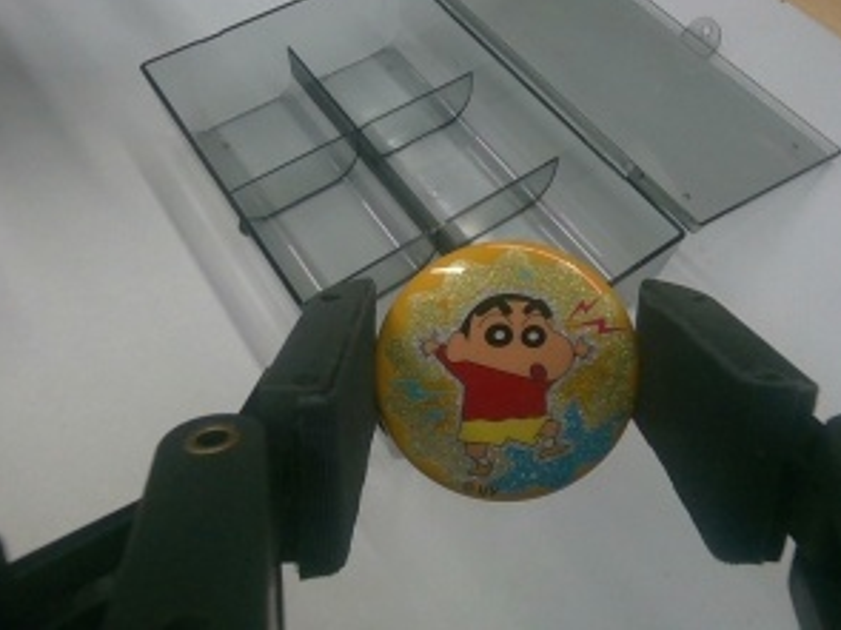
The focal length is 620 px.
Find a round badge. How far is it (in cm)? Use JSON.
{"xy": [508, 366], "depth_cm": 8.8}
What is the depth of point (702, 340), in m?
0.077
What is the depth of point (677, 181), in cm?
27.8
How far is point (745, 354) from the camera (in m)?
0.074
